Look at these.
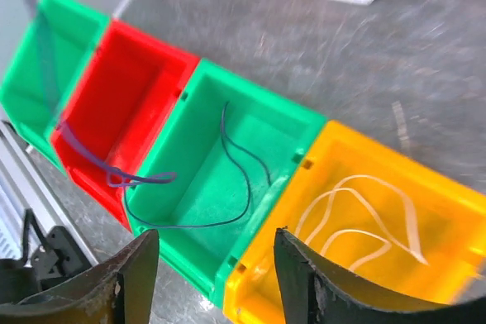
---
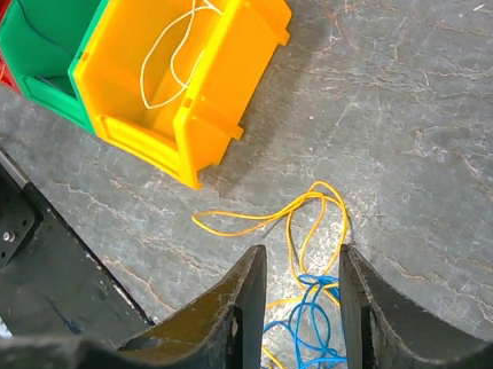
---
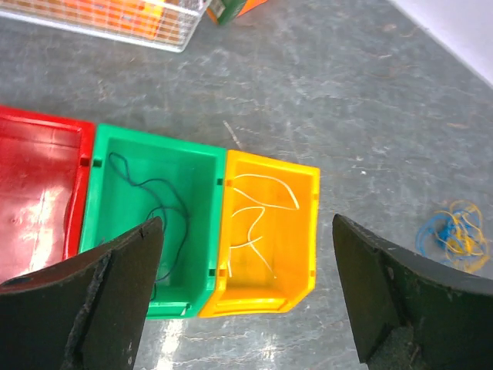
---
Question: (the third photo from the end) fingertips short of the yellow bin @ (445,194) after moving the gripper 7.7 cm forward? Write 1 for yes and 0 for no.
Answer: 0

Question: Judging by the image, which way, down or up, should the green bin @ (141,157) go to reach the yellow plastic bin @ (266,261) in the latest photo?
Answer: down

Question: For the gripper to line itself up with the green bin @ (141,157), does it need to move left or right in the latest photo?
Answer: left

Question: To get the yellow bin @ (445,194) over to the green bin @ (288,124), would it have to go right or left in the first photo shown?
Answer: left

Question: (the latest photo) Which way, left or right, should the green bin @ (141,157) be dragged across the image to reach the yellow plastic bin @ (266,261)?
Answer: right

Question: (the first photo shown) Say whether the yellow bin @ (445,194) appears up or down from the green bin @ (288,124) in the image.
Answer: down

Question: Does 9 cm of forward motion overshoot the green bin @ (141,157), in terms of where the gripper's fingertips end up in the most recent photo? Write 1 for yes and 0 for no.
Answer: 0

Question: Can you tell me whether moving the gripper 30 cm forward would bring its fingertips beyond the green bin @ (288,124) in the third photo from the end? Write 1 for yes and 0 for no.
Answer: 1

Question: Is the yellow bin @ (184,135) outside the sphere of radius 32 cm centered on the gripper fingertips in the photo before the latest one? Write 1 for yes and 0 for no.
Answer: 0

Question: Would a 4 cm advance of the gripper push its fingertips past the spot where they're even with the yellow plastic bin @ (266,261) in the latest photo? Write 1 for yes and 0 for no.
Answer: 0

